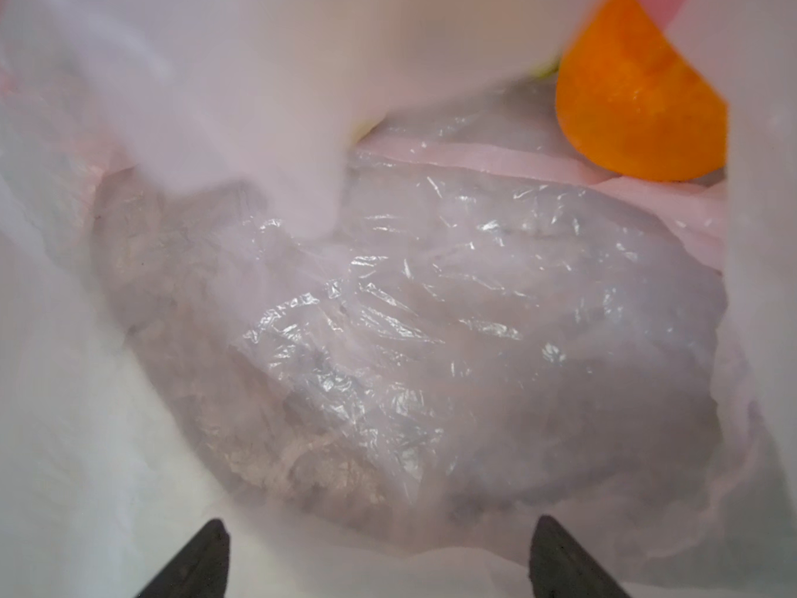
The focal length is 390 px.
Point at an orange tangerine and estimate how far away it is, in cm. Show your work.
Pixel: (637, 98)
Opposite edges: (576, 38), (694, 178)
Apparent span = √((694 − 576)² + (178 − 38)²) = 183 px
True span ≈ 5.5 cm
Distance = focal length × true span ÷ apparent span = 390 × 5.5 ÷ 183 = 11.7 cm
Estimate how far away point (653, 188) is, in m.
0.14
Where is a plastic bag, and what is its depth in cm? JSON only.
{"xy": [435, 341], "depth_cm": 15.2}
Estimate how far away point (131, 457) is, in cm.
17.8
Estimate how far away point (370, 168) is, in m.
0.17
